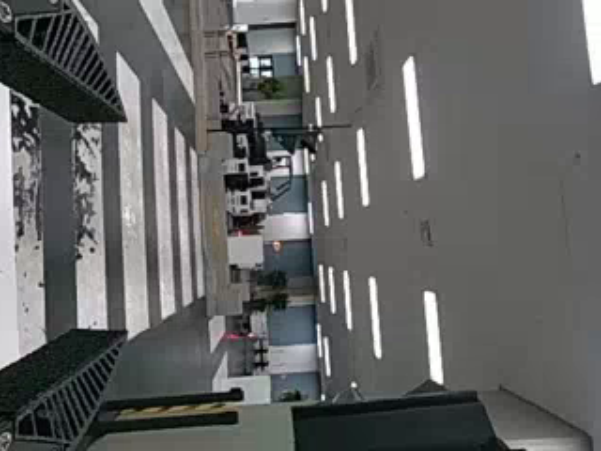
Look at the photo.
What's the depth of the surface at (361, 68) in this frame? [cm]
644.8
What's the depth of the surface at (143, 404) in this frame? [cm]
244.8
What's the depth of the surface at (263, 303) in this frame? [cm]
1272.2
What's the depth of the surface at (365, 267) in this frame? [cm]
716.3
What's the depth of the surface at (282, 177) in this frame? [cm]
1291.2
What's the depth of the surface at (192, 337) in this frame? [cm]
520.9
